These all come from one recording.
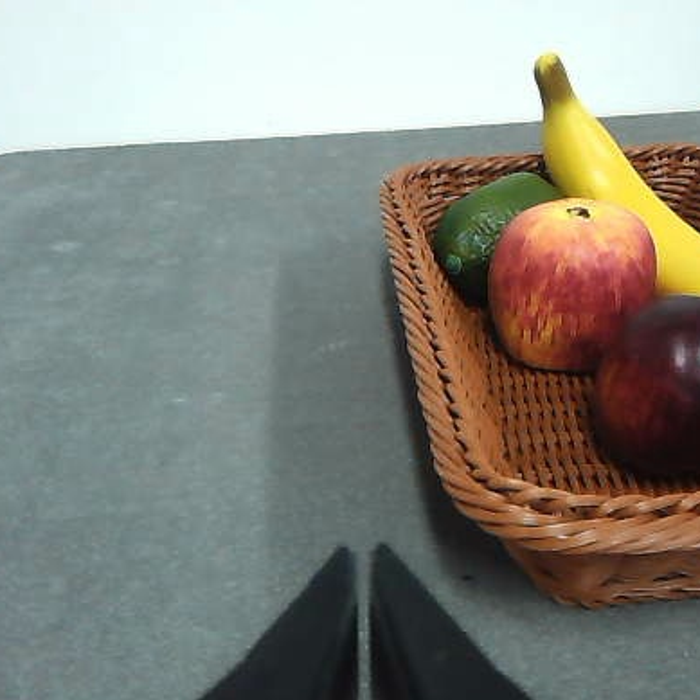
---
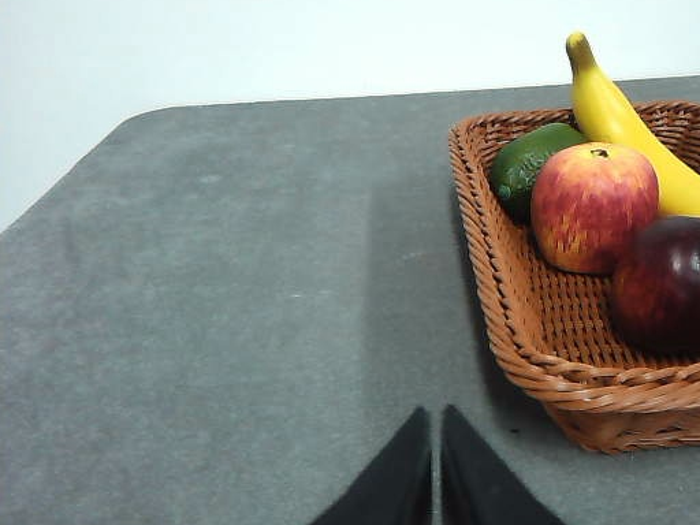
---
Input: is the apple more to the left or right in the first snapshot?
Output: Right
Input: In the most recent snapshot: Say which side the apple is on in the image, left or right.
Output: Right
